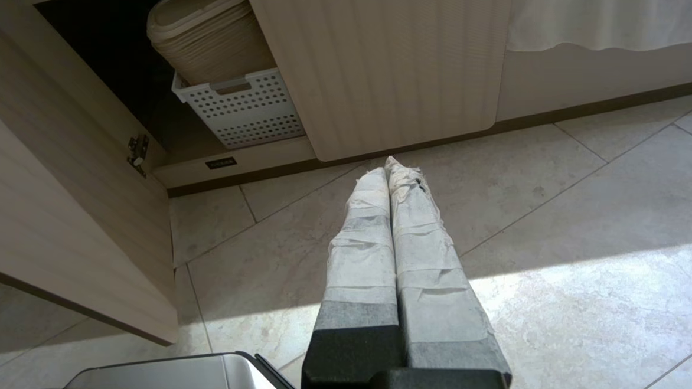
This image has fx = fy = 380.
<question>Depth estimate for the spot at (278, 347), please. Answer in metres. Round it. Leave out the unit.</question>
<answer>0.74</answer>
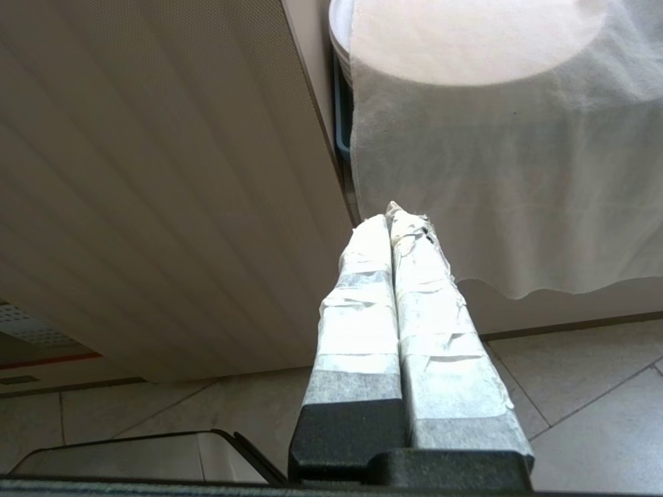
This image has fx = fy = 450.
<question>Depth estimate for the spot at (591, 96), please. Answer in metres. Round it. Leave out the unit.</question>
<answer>0.34</answer>
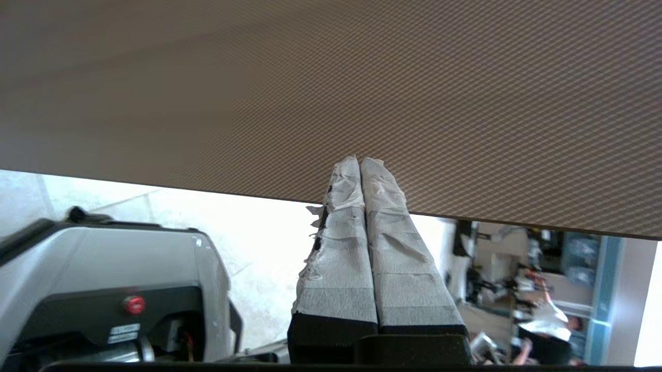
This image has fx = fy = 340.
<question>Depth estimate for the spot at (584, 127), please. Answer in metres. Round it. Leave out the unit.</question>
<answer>0.10</answer>
